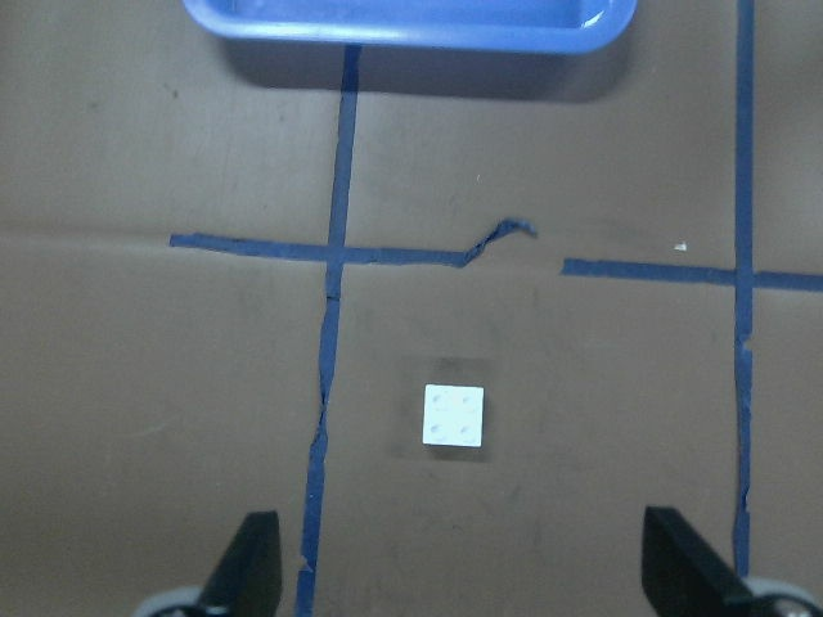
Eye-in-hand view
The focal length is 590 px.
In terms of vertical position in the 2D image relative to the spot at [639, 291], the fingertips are further down.
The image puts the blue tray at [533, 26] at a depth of 0.369 m.
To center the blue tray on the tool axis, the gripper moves 0.061 m right and 0.214 m up.
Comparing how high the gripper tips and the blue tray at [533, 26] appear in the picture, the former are lower.
